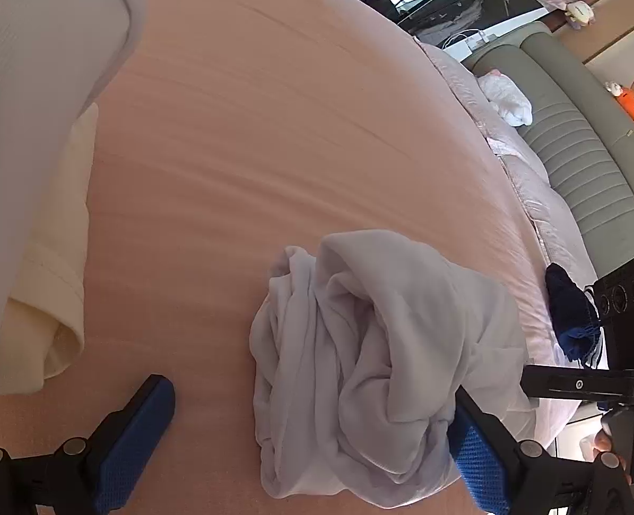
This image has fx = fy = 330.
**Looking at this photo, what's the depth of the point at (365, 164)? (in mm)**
That's 274 millimetres.

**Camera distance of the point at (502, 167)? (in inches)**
30.6 inches, roughly.

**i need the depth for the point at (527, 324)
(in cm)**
Roughly 36.9 centimetres.

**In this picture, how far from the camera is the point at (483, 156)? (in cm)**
Around 65.7 centimetres.

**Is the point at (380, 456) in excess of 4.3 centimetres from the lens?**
yes

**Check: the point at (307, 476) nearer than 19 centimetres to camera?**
yes

